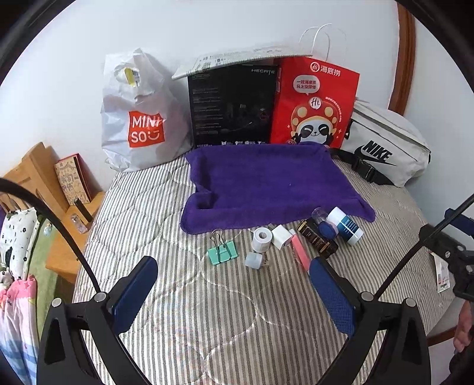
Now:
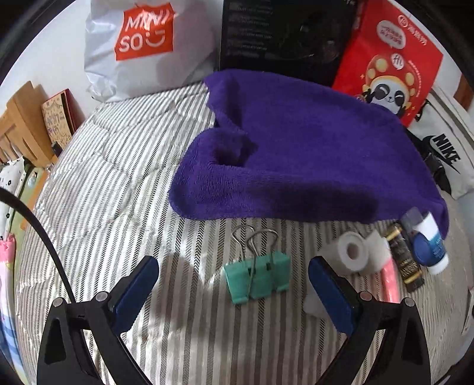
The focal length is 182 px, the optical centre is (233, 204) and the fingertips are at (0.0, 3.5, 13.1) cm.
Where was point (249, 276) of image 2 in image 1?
[217, 251]
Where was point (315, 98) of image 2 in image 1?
[256, 154]
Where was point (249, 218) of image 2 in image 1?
[217, 230]
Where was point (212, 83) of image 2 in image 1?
[190, 160]
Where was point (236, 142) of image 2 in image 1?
[207, 197]
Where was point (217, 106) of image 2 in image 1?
[195, 180]
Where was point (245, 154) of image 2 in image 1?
[213, 201]
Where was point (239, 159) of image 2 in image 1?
[210, 205]
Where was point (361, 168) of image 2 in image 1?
[291, 191]
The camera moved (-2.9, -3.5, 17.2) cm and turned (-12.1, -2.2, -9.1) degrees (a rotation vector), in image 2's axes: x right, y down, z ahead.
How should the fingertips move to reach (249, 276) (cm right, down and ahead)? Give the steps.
Same point in image 1: (217, 251)
Lens distortion: small
With the camera's turn undone = (217, 251) rotated by (12.1, 2.2, 9.1) degrees = (220, 209)
Shift in y = 209 - 276 = -67 px
Pixels from centre = 209 - 204 = 5 px
Depth = (focal length · move down - pixels from centre · move ahead) / shift = (182 · (-3.5) - 5 · 17.2) / (-67) = (-637 - 86) / (-67) = -723 / (-67) = 10.8 cm
Right of the camera ≈ 1.0 cm
Down from the camera ≈ 4.5 cm
From the fingertips = (right, down, depth) - fingertips = (1.0, 4.5, 10.8) - (0.0, 3.5, 13.1) = (1.0, 1.0, -2.3) cm
Would the fingertips close on that exact spot? yes
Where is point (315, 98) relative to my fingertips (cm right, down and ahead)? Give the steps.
Same point in image 1: (256, 154)
Lens distortion: too large to triangulate
Estimated depth ≈ 22.7 cm
Right of the camera ≈ 12.9 cm
Down from the camera ≈ -16.8 cm
From the fingertips = (right, down, depth) - fingertips = (12.9, -16.8, 22.7) - (0.0, 3.5, 13.1) = (12.9, -20.3, 9.6) cm
Would the fingertips close on that exact spot? no
